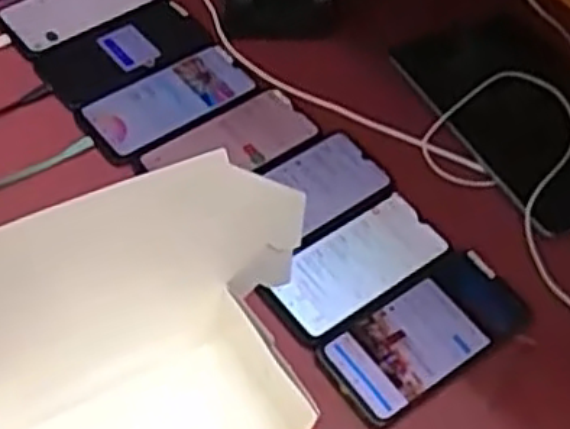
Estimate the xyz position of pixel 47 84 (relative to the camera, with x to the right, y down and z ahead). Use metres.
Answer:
(-0.224, -0.122, 0.820)

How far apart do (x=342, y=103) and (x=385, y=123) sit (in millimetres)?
47

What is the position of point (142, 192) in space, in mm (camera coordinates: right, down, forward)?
(-80, -12, 492)

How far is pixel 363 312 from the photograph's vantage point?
2.322 ft

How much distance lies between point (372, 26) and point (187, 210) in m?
0.456

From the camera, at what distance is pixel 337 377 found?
676mm

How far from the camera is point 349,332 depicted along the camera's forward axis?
2.287 feet

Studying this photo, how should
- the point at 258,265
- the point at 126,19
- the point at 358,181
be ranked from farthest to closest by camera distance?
the point at 126,19, the point at 358,181, the point at 258,265

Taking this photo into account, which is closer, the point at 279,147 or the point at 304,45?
the point at 279,147

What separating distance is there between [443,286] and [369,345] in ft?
0.277

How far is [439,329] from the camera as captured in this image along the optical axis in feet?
2.316

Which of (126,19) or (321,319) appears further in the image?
(126,19)

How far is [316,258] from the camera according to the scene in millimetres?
730

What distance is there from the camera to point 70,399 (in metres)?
0.574

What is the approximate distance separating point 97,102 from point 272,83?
0.169 m

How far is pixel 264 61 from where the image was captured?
877mm

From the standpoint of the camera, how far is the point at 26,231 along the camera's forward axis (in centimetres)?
46.4

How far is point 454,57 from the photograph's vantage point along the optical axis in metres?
0.996

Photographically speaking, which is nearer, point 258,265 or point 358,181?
point 258,265

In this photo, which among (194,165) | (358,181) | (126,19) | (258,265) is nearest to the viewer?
(194,165)

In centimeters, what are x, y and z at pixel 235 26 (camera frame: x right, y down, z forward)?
(-5.0, -18.8, 87.9)

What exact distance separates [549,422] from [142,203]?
36.1cm

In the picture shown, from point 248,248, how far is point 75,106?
30.2 cm
